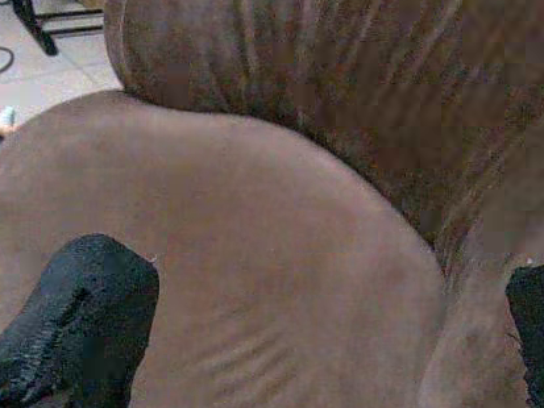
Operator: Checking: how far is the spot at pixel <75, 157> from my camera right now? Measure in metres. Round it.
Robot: 0.65 metres
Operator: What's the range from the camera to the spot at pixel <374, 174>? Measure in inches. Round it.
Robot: 28 inches
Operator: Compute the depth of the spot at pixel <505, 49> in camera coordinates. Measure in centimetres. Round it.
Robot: 56 centimetres
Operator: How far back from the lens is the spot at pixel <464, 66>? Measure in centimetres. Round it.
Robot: 59 centimetres
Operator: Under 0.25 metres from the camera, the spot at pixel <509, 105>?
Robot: Nope
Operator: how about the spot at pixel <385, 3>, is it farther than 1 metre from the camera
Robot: Nope
